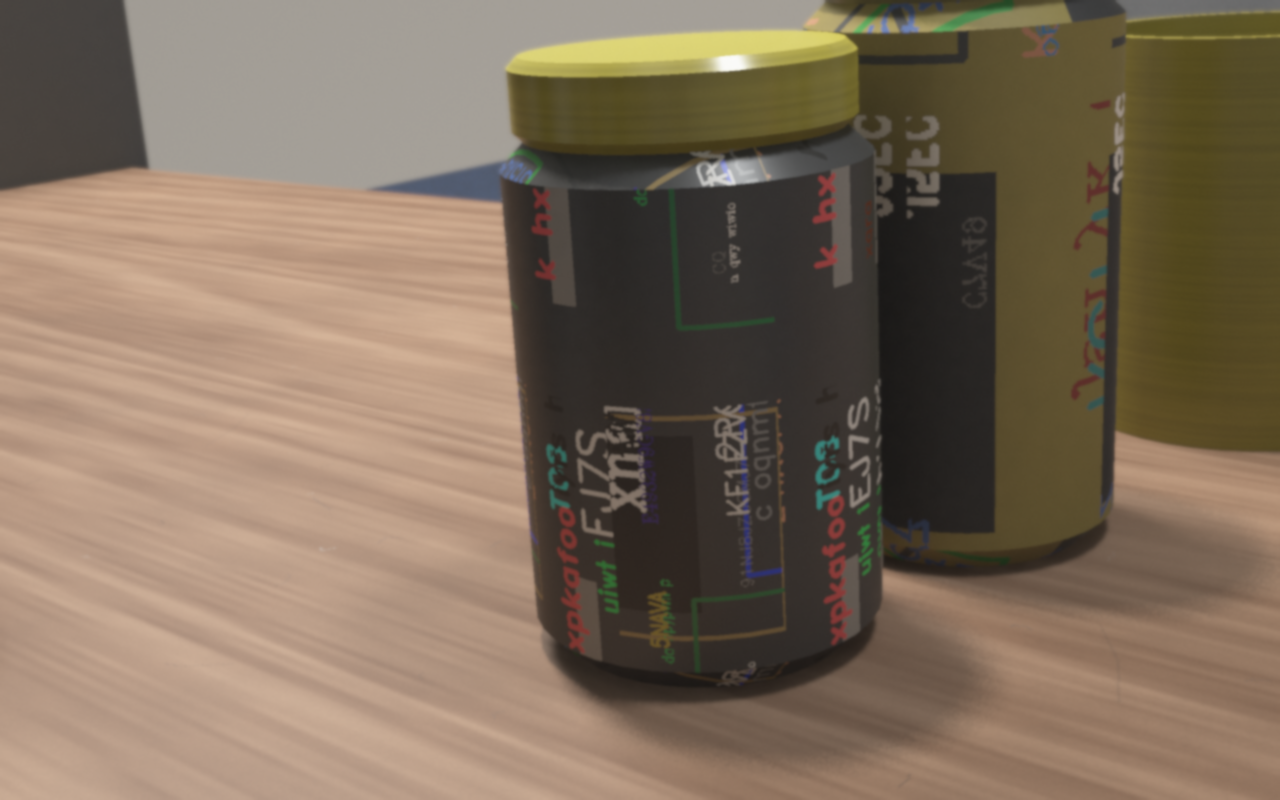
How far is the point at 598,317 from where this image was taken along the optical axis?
0.271 m

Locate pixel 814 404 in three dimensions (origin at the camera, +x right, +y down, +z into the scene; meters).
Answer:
(0.030, 0.001, 0.277)

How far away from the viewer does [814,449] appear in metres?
0.280

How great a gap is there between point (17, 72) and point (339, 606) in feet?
2.428

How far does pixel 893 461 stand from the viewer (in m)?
0.332

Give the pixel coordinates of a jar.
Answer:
(696,350)

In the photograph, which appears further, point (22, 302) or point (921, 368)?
point (22, 302)

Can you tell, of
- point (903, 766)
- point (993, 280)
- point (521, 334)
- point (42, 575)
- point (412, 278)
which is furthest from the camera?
point (412, 278)

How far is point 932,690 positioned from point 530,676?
7.4cm

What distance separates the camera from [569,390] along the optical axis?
0.279 m

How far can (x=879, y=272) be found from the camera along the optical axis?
1.055 ft

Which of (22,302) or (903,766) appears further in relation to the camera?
(22,302)

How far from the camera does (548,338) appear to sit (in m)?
0.280

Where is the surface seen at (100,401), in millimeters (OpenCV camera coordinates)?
(-169, 0, 503)

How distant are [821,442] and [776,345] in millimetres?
21

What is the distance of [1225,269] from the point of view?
385mm

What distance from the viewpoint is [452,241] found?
72.5cm
